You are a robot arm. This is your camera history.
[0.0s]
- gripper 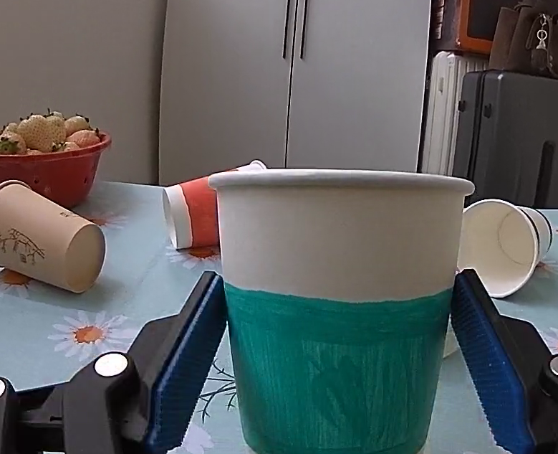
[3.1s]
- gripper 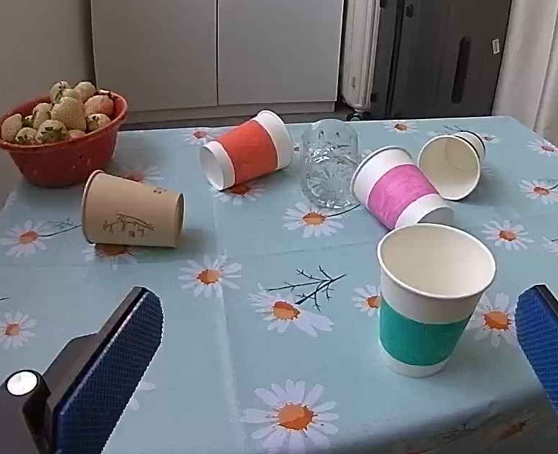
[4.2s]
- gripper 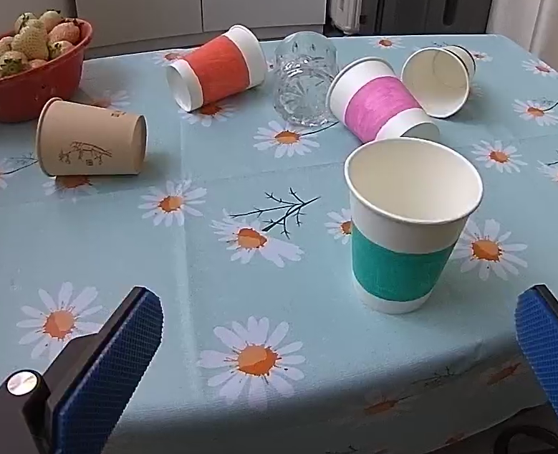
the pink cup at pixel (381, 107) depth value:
35.4 centimeters
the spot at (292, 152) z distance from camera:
40.1 centimeters
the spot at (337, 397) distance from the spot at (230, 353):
6.7 centimeters
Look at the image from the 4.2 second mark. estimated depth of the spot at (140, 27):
156.1 centimeters
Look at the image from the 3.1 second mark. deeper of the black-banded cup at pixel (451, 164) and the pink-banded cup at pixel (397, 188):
the black-banded cup
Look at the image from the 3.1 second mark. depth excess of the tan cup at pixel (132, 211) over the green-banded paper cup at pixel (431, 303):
14.2 centimeters
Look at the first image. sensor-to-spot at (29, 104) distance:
87.5 centimeters
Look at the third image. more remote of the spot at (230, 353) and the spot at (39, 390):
the spot at (230, 353)
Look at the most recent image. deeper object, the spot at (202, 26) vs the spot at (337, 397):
the spot at (202, 26)
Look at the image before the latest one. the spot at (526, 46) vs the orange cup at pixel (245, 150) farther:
the spot at (526, 46)
